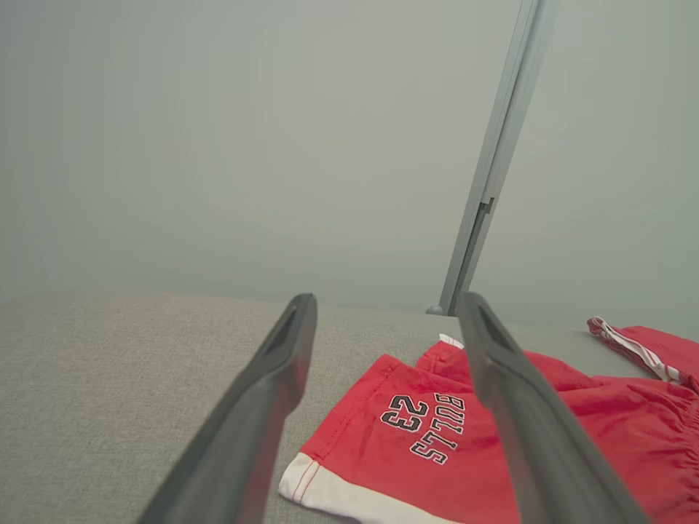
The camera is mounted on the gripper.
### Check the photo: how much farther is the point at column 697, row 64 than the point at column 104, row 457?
38 centimetres

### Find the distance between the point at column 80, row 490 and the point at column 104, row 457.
2 centimetres

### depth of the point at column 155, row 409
27 centimetres

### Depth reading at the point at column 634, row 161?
69 centimetres

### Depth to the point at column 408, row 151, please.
67 centimetres

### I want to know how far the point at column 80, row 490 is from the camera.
21 centimetres

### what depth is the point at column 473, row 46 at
60 centimetres

